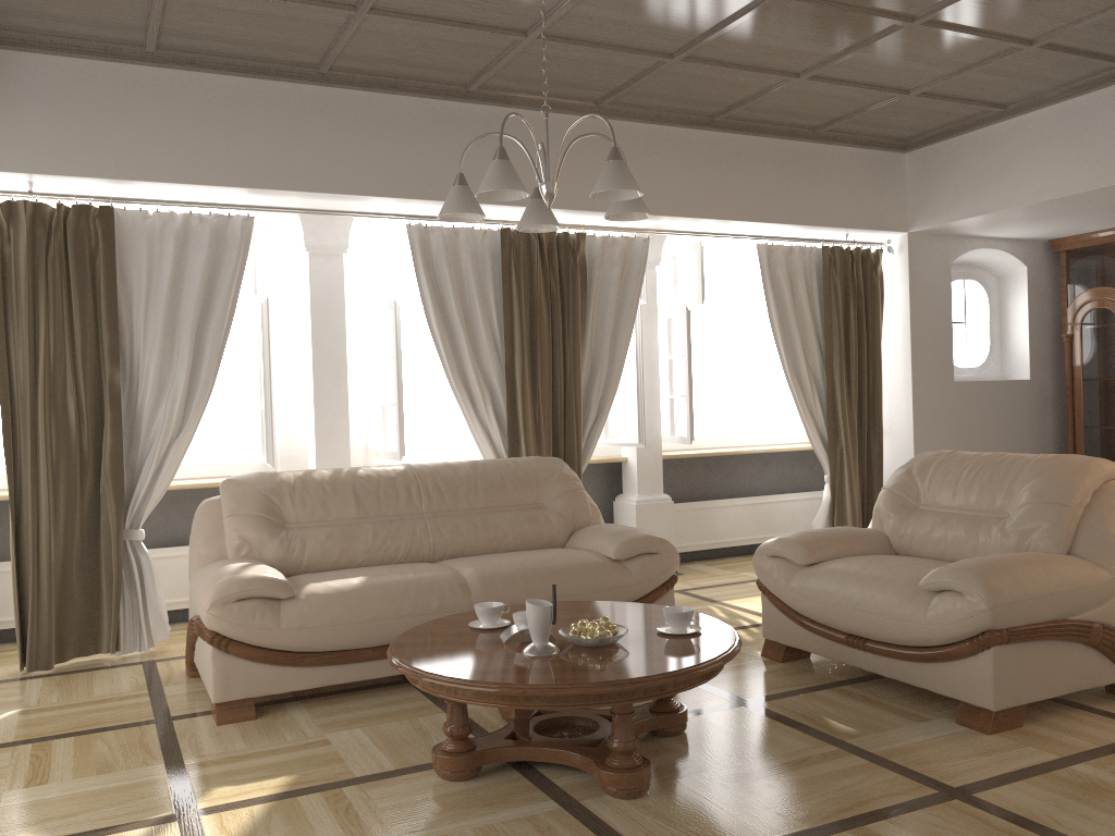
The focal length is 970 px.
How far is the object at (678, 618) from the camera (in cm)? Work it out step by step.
Edge pixels: (663, 614), (694, 614)
Actual size ≈ 10.1 cm
Size in the image = 694 - 663 = 31 px
Depth = focal length · actual size / size in the image = 970 · 10.1 / 31 = 316.0 cm
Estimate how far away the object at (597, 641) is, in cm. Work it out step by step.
Edge pixels: (558, 633), (627, 631)
Actual size ≈ 22.5 cm
Size in the image = √((627 - 558)² + (633 - 631)²) = 69 px
Depth = focal length · actual size / size in the image = 970 · 22.5 / 69 = 316.3 cm
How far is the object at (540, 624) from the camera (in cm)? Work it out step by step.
Edge pixels: (540, 598), (539, 658)
Actual size ≈ 18.6 cm
Size in the image = √((540 - 539)² + (658 - 598)²) = 60 px
Depth = focal length · actual size / size in the image = 970 · 18.6 / 60 = 300.7 cm
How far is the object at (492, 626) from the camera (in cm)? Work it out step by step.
Edge pixels: (468, 625), (512, 623)
Actual size ≈ 15.7 cm
Size in the image = √((512 - 468)² + (625 - 623)²) = 44 px
Depth = focal length · actual size / size in the image = 970 · 15.7 / 44 = 346.1 cm
